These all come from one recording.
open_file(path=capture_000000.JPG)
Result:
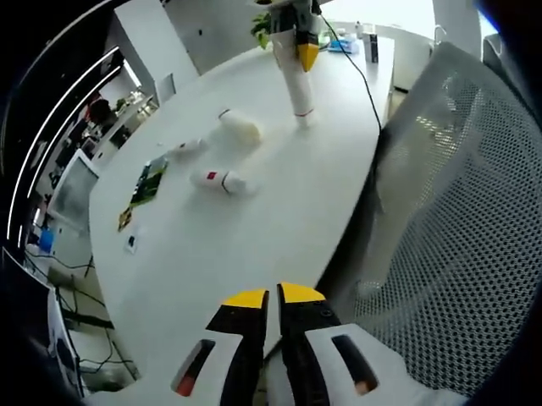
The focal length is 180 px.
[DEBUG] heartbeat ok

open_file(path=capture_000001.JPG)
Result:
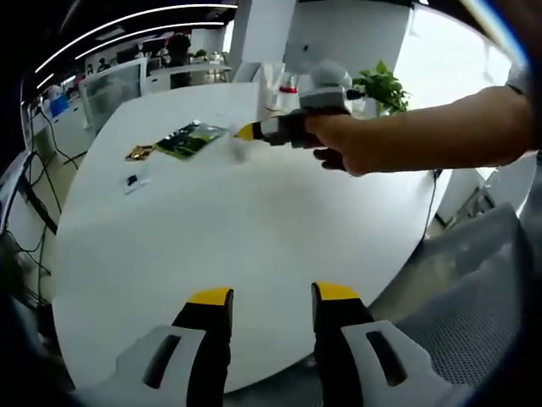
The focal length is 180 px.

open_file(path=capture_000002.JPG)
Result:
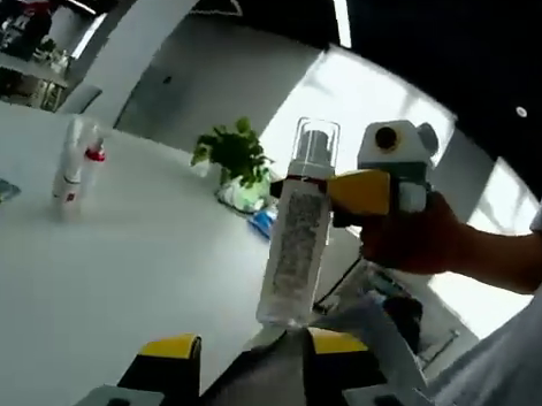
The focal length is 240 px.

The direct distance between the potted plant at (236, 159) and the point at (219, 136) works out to 0.149 metres.
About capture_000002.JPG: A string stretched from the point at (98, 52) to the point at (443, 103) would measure 3.787 metres.
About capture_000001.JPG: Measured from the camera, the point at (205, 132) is 0.390 metres away.
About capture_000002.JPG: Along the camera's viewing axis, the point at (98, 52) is 1.719 metres out.
